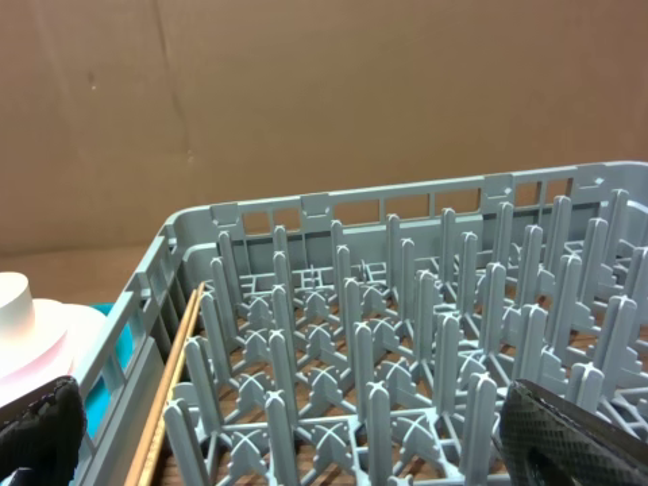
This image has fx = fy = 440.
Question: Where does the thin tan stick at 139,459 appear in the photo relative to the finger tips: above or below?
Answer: In the photo, the thin tan stick at 139,459 is below the finger tips.

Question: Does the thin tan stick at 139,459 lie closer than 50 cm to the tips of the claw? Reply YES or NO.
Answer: YES

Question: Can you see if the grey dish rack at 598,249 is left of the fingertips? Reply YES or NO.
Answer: NO

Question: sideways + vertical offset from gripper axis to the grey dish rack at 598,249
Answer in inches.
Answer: The gripper should go 10 in right and 4 in down.

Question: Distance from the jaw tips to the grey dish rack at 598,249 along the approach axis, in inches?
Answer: 11 in along the approach axis.

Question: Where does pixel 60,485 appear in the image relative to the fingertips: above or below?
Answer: In the image, pixel 60,485 is below the fingertips.

